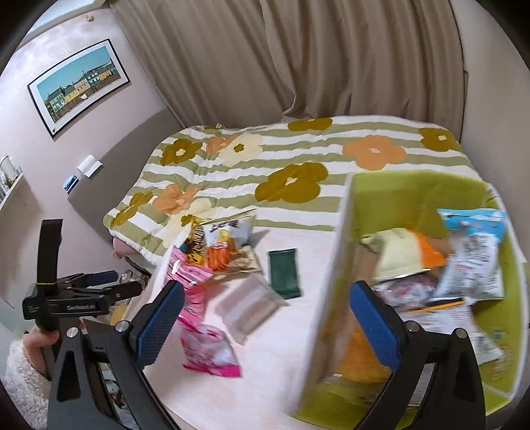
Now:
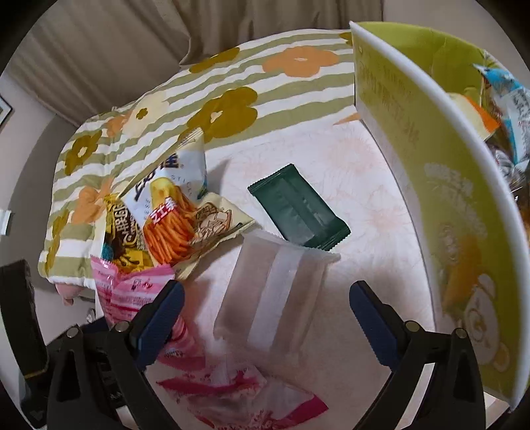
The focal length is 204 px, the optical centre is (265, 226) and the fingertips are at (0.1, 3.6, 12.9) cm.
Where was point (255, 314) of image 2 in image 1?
[233, 308]
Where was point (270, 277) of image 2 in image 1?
[248, 295]
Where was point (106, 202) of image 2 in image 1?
[191, 217]
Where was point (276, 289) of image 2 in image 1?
[247, 301]
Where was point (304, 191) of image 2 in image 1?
[291, 266]
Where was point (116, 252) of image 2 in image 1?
[188, 250]
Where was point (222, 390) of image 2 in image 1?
[200, 332]
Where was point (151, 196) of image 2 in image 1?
[218, 235]
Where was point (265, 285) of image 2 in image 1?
[244, 297]
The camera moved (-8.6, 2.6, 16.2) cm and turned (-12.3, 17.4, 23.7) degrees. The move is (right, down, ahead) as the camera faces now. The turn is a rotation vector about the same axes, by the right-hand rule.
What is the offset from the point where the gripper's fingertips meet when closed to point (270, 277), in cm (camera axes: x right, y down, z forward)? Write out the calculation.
Same point in image 1: (248, 295)
Lens distortion: small
Corrected for the turn = (248, 295) rotated by (12.3, -17.4, -23.7) degrees = (208, 266)
Disparity in x = 208 - 270 = -62 px
Pixels from centre = 208 - 265 = -57 px
Depth = (focal length * move right - pixels from centre * move ahead) / disparity = (204 * (-8.6) - (-57) * 16.2) / (-62) = (-1754.4 - (-923.4)) / (-62) = -831 / (-62) = 13.4 cm
Right of the camera = (x - centre x) * depth / focal length = (270 - 265) * 13.4 / 204 = 0.3 cm
Down from the camera = (y - centre y) * depth / focal length = (277 - 226) * 13.4 / 204 = 3.4 cm
From the fingertips = (right, down, depth) - fingertips = (0.3, 3.4, 13.4) - (0.1, 3.6, 12.9) = (0.2, -0.2, 0.5) cm
If I closed now, would that point be between the fingertips? yes
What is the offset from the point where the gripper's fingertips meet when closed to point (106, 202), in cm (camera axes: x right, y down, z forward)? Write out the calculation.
Same point in image 1: (191, 217)
Lens distortion: too large to triangulate
Depth by eye ≈ 20.2 cm
Right of the camera ≈ -20.5 cm
Down from the camera ≈ -3.1 cm
From the fingertips = (right, down, depth) - fingertips = (-20.5, -3.1, 20.2) - (0.1, 3.6, 12.9) = (-20.6, -6.7, 7.3) cm
If I closed now, would that point be between the fingertips? no
